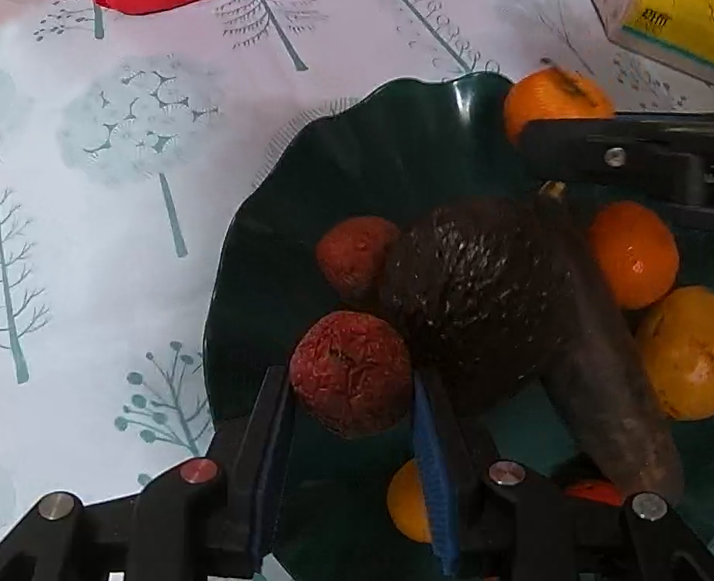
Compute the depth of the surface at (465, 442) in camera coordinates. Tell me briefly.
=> The camera is separated from the surface at (465, 442) by 9.0cm.
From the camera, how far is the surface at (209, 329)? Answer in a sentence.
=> The range from the camera to the surface at (209, 329) is 14.4cm.
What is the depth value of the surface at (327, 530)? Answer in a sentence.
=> The distance between the lens and the surface at (327, 530) is 13.4cm.
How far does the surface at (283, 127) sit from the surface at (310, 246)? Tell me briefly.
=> The surface at (310, 246) and the surface at (283, 127) are 6.9cm apart.
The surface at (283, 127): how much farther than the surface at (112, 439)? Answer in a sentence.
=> Along the depth axis, the surface at (283, 127) lies beyond the surface at (112, 439) by 5.5cm.
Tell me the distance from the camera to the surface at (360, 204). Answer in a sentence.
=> The distance between the lens and the surface at (360, 204) is 18.3cm.
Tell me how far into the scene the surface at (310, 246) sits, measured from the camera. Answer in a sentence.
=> Relative to the camera, the surface at (310, 246) sits at a depth of 17.1cm.
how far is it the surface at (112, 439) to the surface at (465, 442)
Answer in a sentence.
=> The distance of the surface at (112, 439) from the surface at (465, 442) is about 12.7cm.
